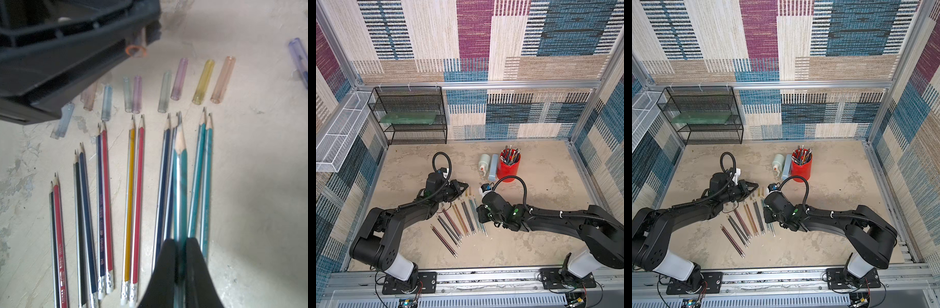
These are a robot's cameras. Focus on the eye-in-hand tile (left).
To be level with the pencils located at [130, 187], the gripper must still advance 10 cm.
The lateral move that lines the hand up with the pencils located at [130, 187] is 6 cm left.
